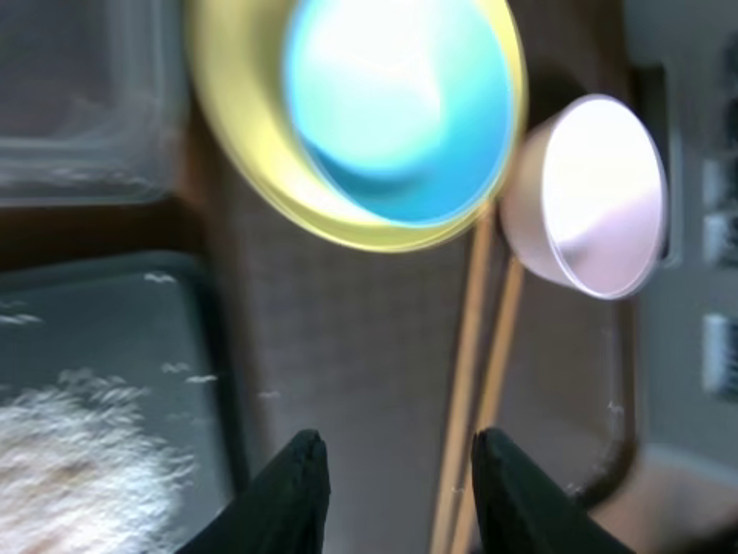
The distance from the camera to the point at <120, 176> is 22.1 cm.
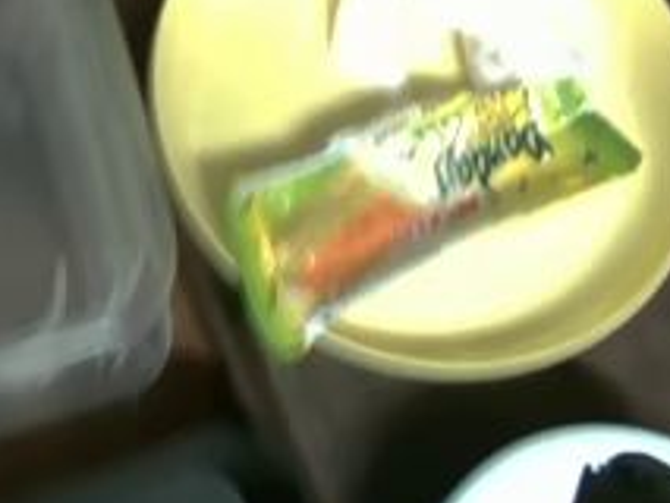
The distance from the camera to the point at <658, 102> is 37.6 cm.
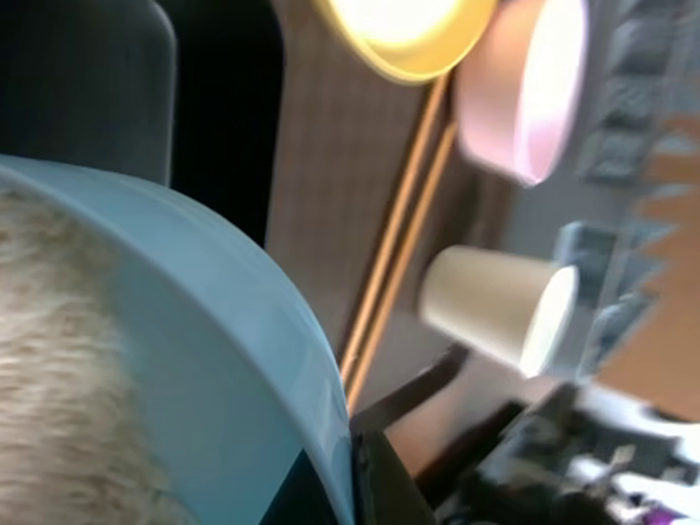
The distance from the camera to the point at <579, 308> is 43.9 cm.
